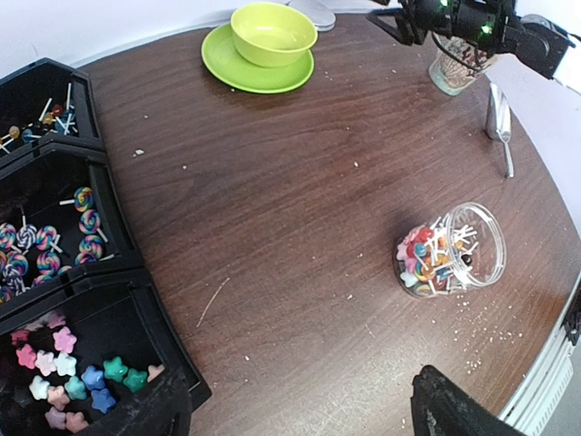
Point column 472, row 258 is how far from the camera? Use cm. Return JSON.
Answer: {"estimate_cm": 30.6}
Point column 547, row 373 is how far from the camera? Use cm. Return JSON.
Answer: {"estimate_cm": 36.7}
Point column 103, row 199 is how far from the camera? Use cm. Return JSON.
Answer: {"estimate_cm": 22.8}
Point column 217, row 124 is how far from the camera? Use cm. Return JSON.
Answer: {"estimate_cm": 32.7}
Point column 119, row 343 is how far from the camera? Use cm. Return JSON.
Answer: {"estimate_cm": 22.9}
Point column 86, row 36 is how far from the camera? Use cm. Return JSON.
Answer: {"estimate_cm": 28.6}
